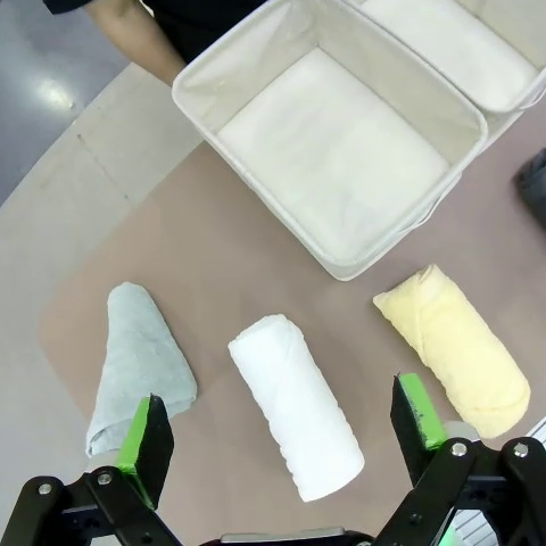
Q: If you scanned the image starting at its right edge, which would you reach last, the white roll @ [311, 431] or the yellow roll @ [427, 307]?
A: the white roll
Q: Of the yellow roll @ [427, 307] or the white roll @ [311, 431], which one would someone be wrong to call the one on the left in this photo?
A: the yellow roll
